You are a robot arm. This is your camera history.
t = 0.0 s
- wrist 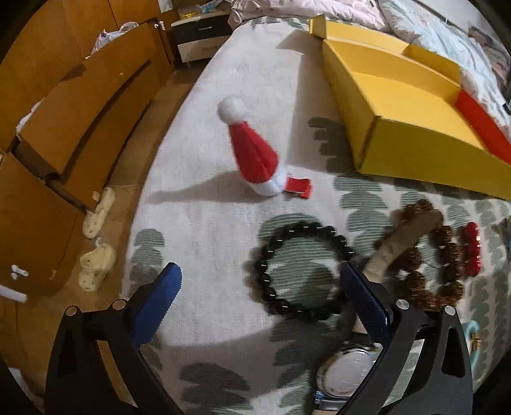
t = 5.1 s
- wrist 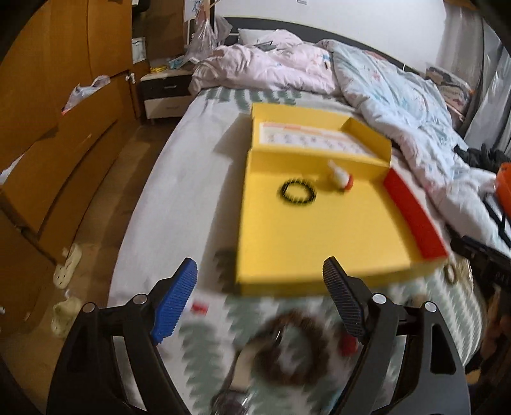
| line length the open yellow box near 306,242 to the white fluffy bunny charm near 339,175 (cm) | 14.7 |
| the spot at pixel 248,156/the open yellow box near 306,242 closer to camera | open yellow box near 306,242 |
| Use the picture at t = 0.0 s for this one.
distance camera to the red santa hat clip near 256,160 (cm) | 11.0 |
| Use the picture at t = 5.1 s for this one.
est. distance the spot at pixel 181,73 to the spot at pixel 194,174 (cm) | 116.2 |
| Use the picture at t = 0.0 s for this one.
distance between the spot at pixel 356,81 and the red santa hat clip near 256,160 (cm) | 10.8 |
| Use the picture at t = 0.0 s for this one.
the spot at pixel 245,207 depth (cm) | 13.9 |
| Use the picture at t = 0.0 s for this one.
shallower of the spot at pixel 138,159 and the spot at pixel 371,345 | spot at pixel 371,345 |
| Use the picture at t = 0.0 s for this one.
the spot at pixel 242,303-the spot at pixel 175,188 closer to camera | spot at pixel 242,303 |
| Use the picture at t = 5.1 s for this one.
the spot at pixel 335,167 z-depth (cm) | 34.5 |
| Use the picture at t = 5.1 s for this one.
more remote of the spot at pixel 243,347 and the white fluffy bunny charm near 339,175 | white fluffy bunny charm near 339,175 |
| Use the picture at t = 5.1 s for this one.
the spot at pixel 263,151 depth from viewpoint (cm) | 35.6 |
